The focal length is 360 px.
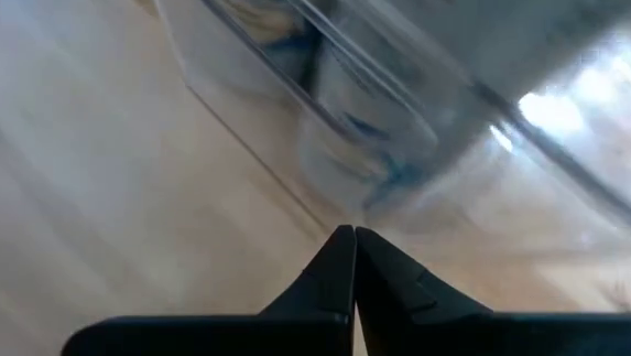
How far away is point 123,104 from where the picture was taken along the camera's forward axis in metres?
0.15

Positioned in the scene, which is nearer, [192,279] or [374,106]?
[192,279]

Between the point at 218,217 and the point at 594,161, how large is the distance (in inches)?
7.87

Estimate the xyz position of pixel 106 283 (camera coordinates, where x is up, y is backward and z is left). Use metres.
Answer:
(-0.036, -0.122, 0.072)

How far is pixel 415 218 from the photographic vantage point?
0.515 feet

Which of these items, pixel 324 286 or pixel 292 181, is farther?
pixel 292 181

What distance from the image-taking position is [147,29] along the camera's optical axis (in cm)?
16.4

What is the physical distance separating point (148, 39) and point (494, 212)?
0.18 metres

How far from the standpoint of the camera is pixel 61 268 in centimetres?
12.1

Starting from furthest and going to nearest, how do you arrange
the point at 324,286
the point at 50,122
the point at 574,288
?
1. the point at 574,288
2. the point at 50,122
3. the point at 324,286

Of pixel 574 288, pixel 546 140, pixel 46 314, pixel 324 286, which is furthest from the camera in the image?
pixel 546 140

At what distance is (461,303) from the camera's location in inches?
2.35

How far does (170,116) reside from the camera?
0.494 feet

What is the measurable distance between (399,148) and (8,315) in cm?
15.5

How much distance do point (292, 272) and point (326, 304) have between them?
79 mm

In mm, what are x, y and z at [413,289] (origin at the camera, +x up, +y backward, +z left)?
(-21, -65, -18)

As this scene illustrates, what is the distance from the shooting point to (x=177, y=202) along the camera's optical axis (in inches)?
5.43

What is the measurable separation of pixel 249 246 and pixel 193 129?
0.180 ft

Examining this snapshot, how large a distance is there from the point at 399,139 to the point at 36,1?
171mm

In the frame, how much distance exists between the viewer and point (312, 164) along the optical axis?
15.5 centimetres

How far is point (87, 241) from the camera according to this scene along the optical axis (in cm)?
12.6

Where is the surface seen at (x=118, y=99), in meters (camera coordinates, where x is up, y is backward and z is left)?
(0.032, -0.148, 0.082)

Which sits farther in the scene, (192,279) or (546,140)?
(546,140)
